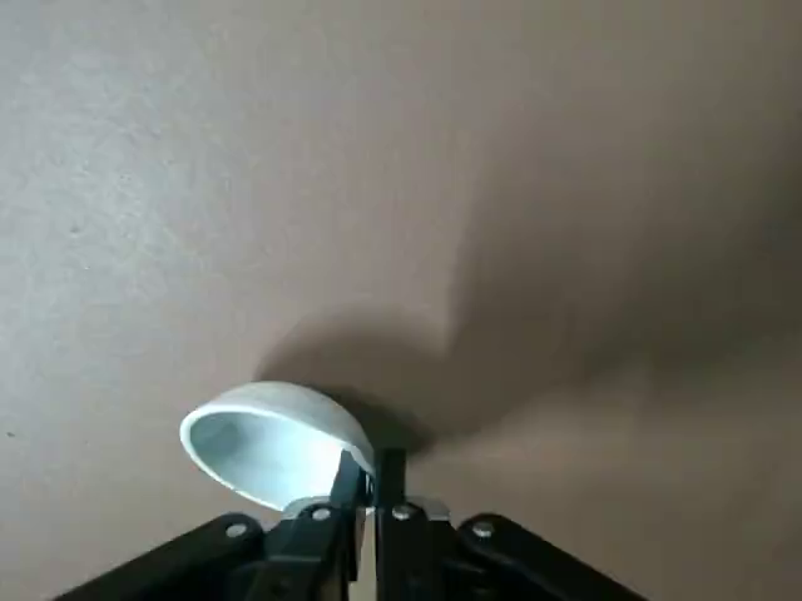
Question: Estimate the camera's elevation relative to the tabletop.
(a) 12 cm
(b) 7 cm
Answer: a

